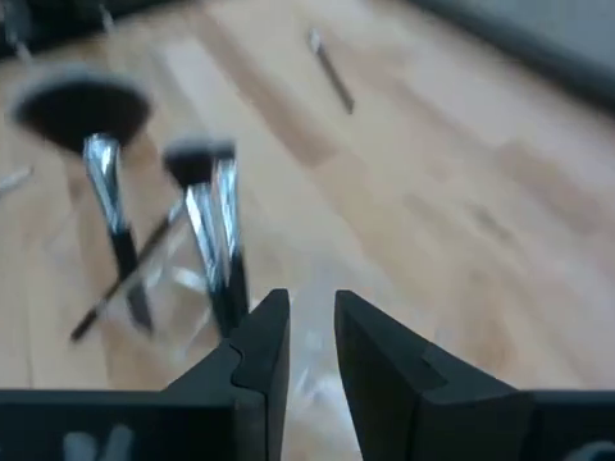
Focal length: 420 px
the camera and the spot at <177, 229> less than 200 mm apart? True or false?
false
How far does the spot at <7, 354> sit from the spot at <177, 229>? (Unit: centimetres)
13.2 cm
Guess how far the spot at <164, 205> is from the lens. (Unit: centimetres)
31.1 cm
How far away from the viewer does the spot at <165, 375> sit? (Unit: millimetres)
230 mm
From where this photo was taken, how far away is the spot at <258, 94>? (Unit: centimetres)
39.0 cm
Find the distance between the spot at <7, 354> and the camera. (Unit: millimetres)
242 mm
